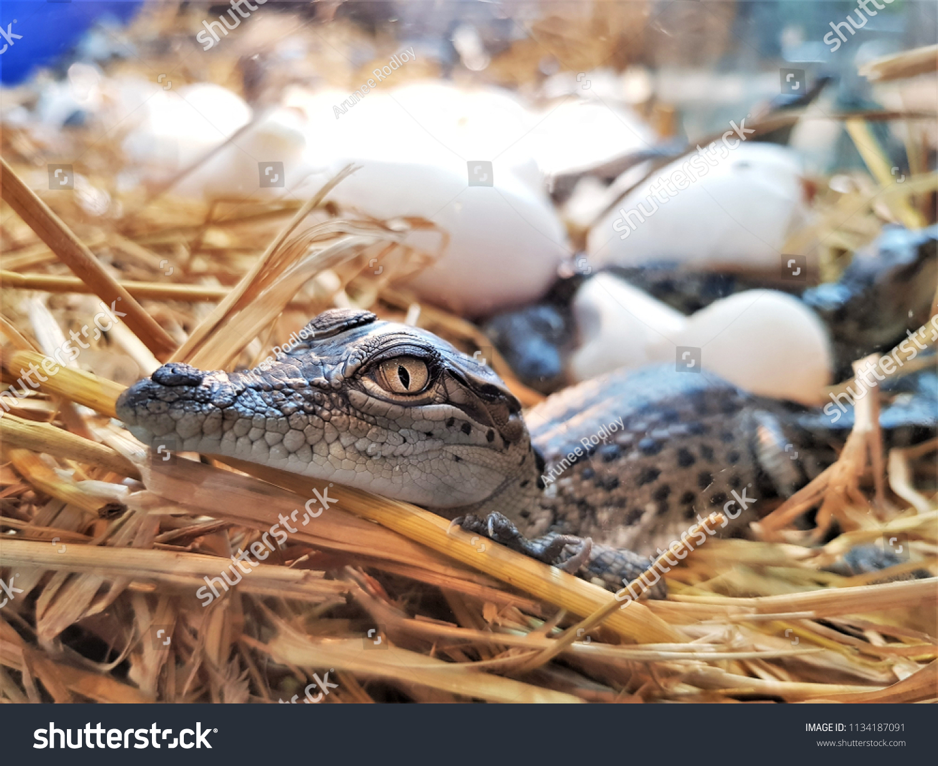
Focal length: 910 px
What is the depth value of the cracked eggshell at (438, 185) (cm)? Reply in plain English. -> The cracked eggshell at (438, 185) lies at roughly 14.5 cm from the camera.
